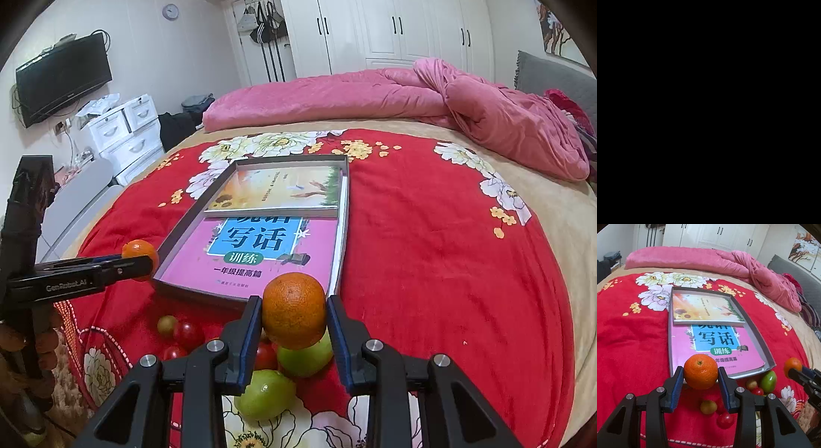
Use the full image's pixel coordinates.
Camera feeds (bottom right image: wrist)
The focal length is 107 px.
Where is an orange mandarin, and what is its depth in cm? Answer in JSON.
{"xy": [700, 375], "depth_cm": 9.9}
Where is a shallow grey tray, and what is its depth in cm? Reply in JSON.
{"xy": [757, 334], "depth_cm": 26.2}
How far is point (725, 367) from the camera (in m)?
0.204
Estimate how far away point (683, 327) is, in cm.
24.1
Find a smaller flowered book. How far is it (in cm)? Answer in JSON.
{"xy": [703, 308], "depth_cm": 29.5}
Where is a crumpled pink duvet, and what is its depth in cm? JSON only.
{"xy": [763, 275], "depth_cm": 50.2}
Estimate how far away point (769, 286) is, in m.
0.523
